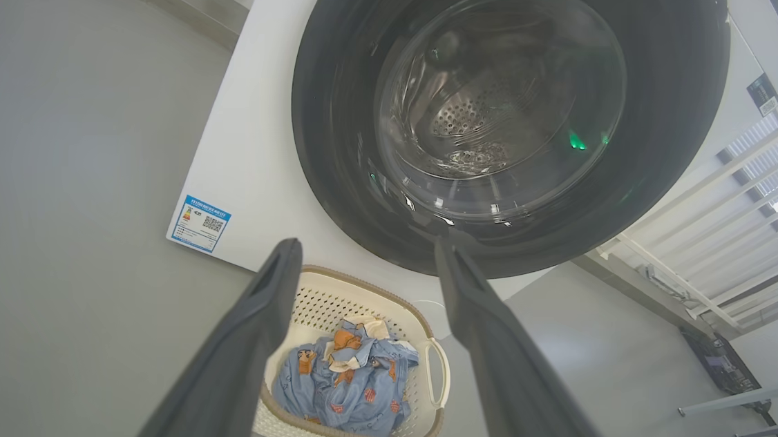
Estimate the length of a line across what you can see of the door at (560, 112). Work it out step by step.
True span ≈ 45.8 cm
Opposite edges: (291, 112), (716, 112)
Span in pixels = 716 - 291 = 425 px
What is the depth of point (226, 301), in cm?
53.6
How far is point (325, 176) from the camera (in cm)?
41.8
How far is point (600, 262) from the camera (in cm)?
152.5
